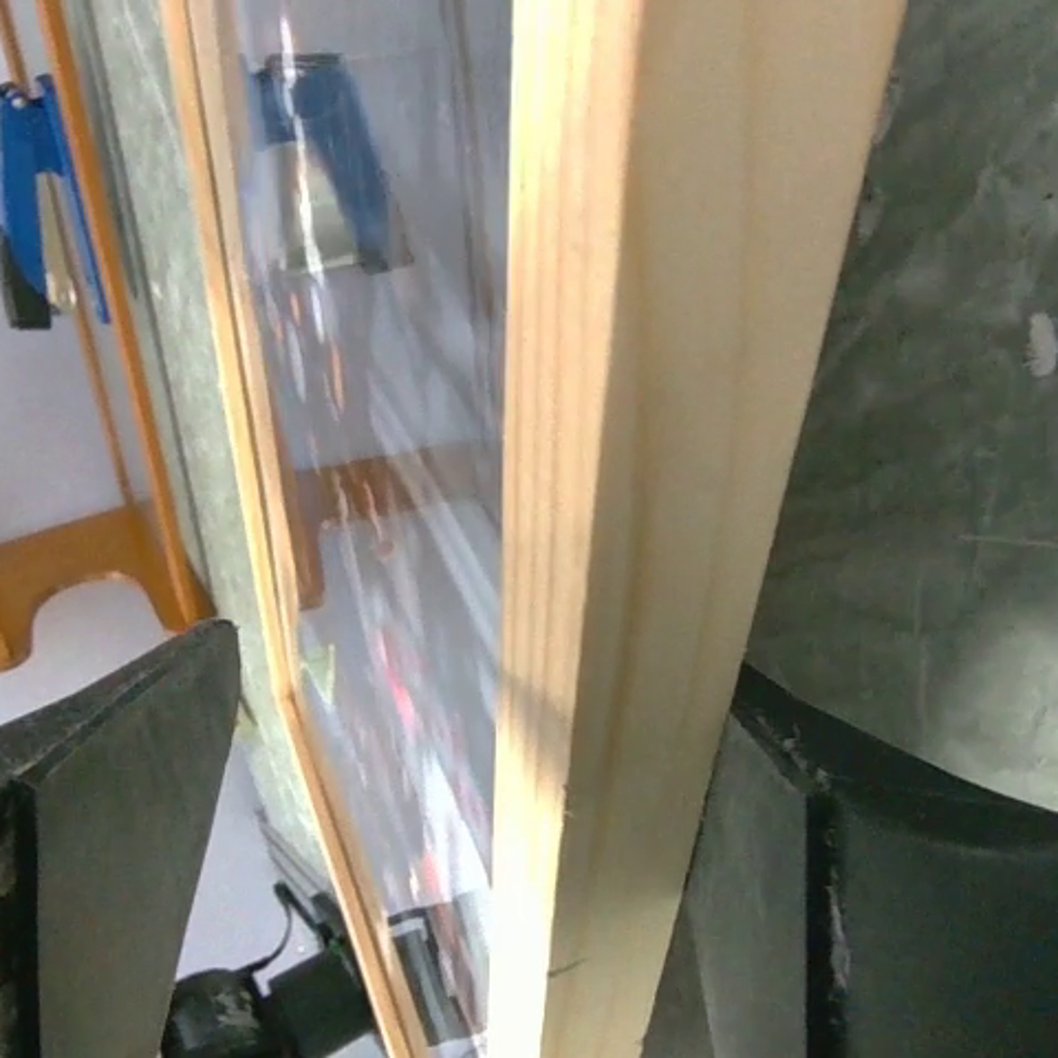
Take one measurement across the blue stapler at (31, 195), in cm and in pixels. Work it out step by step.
True size ≈ 13.0 cm
Opposite edges: (9, 85), (55, 307)
Apparent size = √((55 - 9)² + (307 - 85)²) = 227 px
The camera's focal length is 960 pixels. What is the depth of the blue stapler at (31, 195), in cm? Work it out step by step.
Depth = focal length · true size / apparent size = 960 · 13.0 / 227 = 55.0 cm
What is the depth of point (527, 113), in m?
0.09
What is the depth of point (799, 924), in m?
0.08
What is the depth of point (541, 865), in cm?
12.6
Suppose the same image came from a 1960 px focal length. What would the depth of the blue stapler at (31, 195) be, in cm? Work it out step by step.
Depth = focal length · true size / apparent size = 1960 · 13.0 / 227 = 112.2 cm
